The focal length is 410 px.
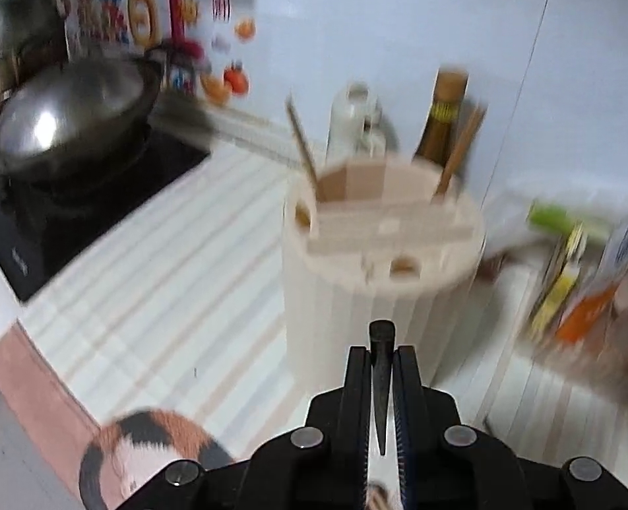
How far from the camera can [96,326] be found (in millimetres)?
438

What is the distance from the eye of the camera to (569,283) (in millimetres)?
332

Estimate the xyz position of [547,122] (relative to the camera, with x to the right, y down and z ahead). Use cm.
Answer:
(25.4, -15.0, 37.6)

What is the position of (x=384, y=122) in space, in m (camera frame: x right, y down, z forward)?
(0.091, -0.177, 0.513)

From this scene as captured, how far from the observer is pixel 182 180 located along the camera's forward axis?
623 mm

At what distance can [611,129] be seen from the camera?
0.330 m

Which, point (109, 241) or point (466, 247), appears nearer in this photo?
point (466, 247)

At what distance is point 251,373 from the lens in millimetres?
405

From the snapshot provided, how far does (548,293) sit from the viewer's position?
0.357 m

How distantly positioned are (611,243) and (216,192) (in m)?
0.524

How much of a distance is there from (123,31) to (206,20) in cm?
30.9

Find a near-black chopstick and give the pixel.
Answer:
(379, 385)

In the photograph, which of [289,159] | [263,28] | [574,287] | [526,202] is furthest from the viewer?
[289,159]

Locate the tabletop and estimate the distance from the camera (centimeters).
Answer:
(165,293), 47.4 centimeters

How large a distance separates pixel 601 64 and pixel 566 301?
0.250m

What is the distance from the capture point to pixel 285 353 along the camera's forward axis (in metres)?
0.422

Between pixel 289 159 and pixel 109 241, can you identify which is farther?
pixel 289 159

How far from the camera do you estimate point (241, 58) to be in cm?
59.0

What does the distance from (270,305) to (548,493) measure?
41.6cm

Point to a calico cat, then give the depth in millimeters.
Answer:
[145,454], 339 millimeters
